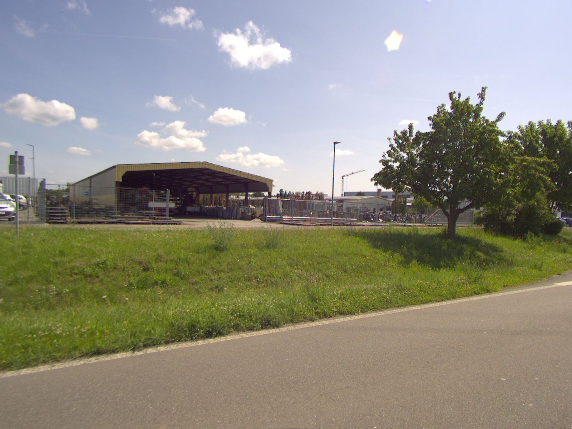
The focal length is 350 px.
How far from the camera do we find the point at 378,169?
46.5 ft

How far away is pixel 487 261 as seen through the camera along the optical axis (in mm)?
10169

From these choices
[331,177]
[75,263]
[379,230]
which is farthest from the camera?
[331,177]

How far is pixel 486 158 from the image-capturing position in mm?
13164

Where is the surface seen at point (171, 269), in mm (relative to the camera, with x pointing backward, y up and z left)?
(-7585, -1133, 2460)

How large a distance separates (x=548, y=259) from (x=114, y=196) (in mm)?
28029

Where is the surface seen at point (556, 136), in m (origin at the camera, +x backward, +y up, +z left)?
(-20.80, 4.53, -16.27)

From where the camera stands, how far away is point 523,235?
58.4 ft

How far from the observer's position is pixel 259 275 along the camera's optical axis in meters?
8.07

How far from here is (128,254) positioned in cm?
772

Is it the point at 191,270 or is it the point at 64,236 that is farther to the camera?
the point at 64,236

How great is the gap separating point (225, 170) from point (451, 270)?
2945 centimetres

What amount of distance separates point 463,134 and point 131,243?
1188 centimetres

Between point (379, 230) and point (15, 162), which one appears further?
point (379, 230)

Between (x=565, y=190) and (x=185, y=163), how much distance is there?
91.0 feet

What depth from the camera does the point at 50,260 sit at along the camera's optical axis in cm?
690

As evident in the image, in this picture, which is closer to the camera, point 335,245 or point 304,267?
point 304,267

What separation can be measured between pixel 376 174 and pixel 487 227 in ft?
26.9

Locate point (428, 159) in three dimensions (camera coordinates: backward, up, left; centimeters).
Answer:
(-1365, 206, -557)

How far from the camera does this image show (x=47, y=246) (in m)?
7.43

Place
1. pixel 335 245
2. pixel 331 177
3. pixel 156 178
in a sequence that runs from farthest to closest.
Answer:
pixel 156 178 → pixel 331 177 → pixel 335 245

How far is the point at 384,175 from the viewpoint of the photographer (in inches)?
554

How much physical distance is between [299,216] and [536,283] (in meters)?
25.6
